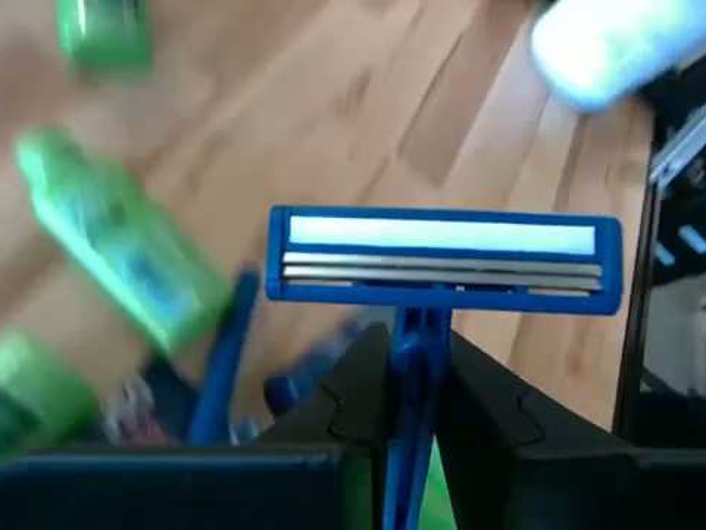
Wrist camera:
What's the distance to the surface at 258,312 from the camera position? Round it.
23 centimeters
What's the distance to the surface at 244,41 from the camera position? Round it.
28 centimeters
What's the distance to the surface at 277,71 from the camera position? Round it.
28 centimeters
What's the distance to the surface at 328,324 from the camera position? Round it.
24 centimeters
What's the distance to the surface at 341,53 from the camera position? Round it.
31 centimeters
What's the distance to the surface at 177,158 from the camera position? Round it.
24 centimeters
